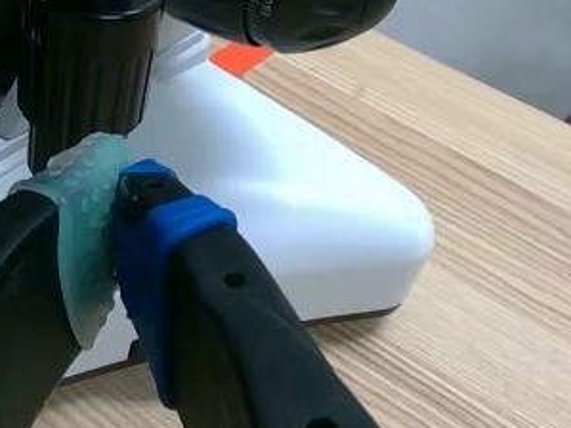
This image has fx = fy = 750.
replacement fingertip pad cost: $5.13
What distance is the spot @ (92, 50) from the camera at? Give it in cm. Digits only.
13.5
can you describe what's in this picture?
a gripper with black fingers and blue and pale green tips is up against a black ridged part of a white device sitting on a wood-grain surface.
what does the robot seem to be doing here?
gripping or turning a black knob
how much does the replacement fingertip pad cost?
$5.13
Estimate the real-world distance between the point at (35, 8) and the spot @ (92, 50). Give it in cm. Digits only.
1.3
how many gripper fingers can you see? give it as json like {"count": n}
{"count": 2}
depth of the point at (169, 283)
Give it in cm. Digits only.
10.2
